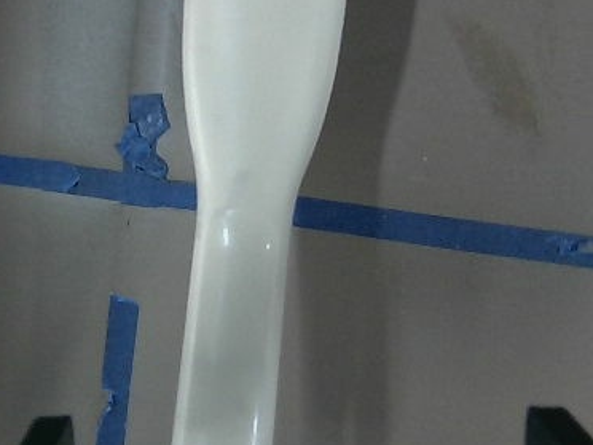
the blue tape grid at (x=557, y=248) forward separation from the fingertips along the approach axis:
0.067 m.
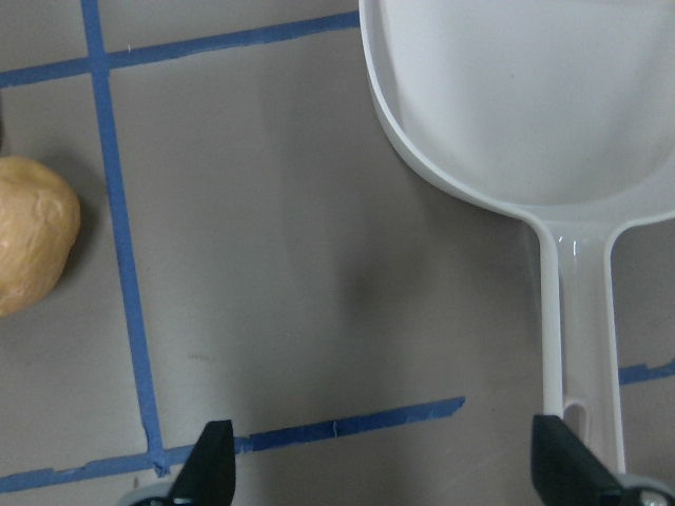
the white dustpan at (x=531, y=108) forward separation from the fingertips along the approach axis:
0.150 m.
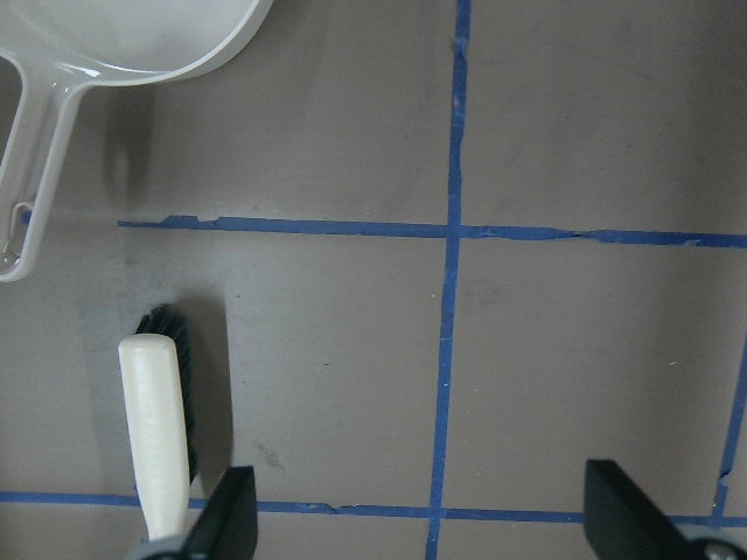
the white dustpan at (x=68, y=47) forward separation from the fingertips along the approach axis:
0.240 m.
